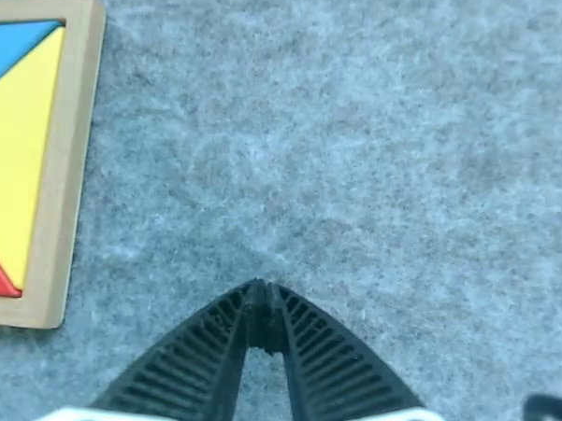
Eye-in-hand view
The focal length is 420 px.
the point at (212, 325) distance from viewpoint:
107 mm
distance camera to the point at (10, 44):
156 mm
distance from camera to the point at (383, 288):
130 mm
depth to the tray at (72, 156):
146 mm
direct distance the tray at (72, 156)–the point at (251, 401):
101 mm
